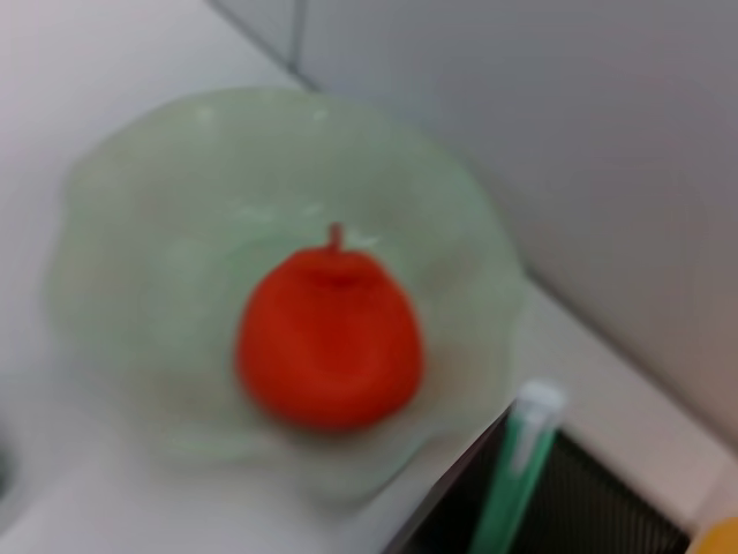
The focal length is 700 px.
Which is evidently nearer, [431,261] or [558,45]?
[558,45]

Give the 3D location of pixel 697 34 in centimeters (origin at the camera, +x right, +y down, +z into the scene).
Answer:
(12.4, -9.5, 27.3)

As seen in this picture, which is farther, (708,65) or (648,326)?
(648,326)

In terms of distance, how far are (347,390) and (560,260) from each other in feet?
0.539

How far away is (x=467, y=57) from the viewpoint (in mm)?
356

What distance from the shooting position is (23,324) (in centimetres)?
33.7

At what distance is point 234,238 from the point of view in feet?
1.242

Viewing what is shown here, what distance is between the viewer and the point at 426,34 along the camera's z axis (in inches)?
14.44

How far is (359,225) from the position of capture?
39.8 centimetres

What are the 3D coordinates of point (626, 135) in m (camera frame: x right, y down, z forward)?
(0.114, -0.065, 0.320)

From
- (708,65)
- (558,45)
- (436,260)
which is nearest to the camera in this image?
(708,65)

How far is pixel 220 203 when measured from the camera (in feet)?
1.241

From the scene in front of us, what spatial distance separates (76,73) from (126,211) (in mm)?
140

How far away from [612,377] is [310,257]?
189 mm

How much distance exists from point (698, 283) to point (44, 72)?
1.265 feet

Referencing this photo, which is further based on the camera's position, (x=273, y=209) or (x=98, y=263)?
(x=273, y=209)

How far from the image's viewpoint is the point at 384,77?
408 mm

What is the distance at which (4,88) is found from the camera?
16.12 inches

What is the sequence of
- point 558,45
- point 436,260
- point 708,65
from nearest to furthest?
point 708,65, point 558,45, point 436,260

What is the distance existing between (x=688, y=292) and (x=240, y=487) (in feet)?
0.775

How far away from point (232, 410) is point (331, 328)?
7.4 cm

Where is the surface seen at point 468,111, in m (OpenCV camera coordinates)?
(0.049, -0.090, 0.377)

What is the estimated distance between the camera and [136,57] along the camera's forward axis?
0.446 meters
